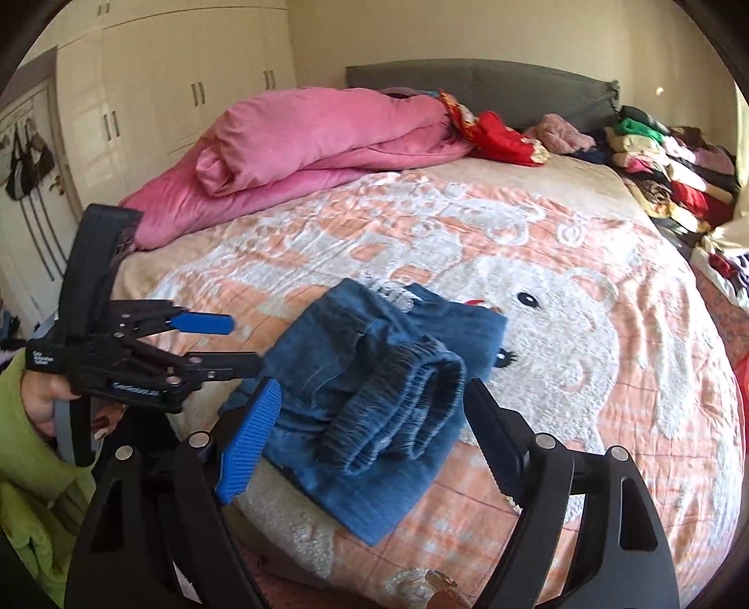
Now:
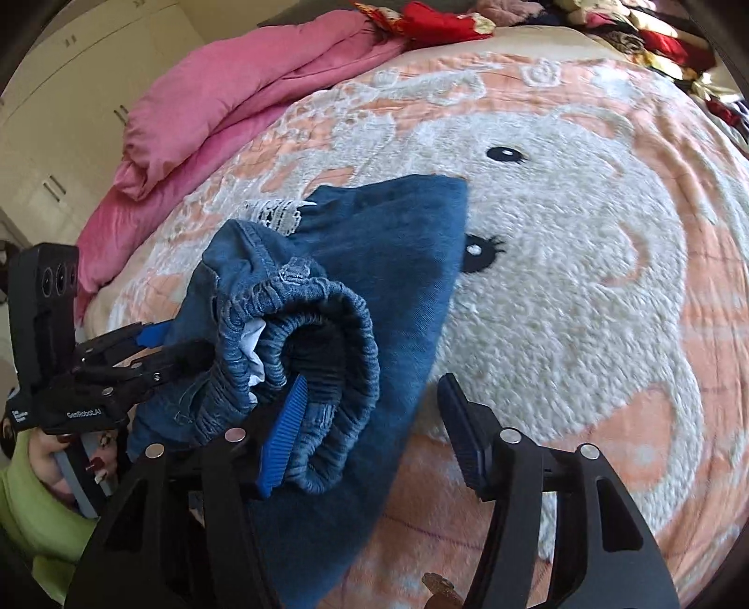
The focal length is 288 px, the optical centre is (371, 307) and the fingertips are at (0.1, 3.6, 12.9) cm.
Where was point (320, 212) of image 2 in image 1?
[423, 306]
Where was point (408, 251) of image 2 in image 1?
[475, 349]
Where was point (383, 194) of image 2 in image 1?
[466, 313]
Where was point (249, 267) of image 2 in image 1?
[392, 327]
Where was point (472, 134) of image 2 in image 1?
[511, 277]
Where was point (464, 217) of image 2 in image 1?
[502, 339]
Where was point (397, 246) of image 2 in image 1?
[469, 344]
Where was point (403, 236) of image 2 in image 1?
[474, 340]
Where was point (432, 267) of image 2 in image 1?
[484, 360]
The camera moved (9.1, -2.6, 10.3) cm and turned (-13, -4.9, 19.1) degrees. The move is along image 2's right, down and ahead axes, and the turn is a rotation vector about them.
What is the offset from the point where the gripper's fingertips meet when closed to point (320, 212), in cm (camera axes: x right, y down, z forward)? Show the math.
Match in image 1: (423, 306)
Lens distortion: small
Corrected for the turn = (423, 306) rotated by (13, 4.9, -19.1) degrees = (436, 218)
Shift in x = 436 - 320 = 116 px
Pixels from centre = 436 - 371 = 65 px
Depth = (focal length · move right - pixels from centre · move ahead) / shift = (288 · 9.1 - 65 · 10.3) / 116 = (2620.8 - 669.5) / 116 = 1951.3 / 116 = 16.8 cm
Right of the camera ≈ -3.1 cm
Down from the camera ≈ -5.8 cm
From the fingertips = (right, down, depth) - fingertips = (-3.1, -5.8, 16.8) - (0.1, 3.6, 12.9) = (-3.2, -9.4, 3.9) cm
Would the fingertips close on that exact spot? no
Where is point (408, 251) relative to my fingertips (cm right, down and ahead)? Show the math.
Match in image 1: (475, 349)
Lens distortion: too large to triangulate
Depth ≈ 12.3 cm
Right of the camera = (x - centre x) · depth / focal length = (408 - 371) · 12.3 / 288 = 1.6 cm
Down from the camera = (y - centre y) · depth / focal length = (251 - 307) · 12.3 / 288 = -2.4 cm
From the fingertips = (right, down, depth) - fingertips = (1.6, -2.4, 12.3) - (0.1, 3.6, 12.9) = (1.5, -6.0, -0.6) cm
Would the fingertips close on that exact spot? no
